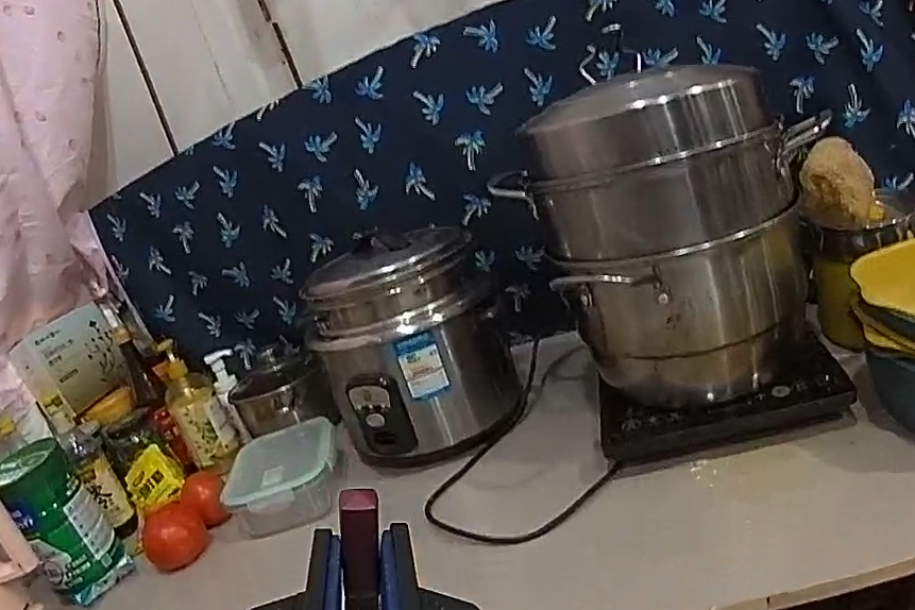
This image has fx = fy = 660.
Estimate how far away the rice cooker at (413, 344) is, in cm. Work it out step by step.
Actual size ~ 22.4 cm
Edges: (324, 368), (498, 322)
Size in the image = sqrt((498 - 324)**2 + (368 - 322)**2) = 180 px
Distance from the camera = focal length * actual size / size in the image = 660 * 22.4 / 180 = 82.1 cm
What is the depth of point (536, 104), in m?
0.86
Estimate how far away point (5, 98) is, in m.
0.93
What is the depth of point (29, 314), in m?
1.06
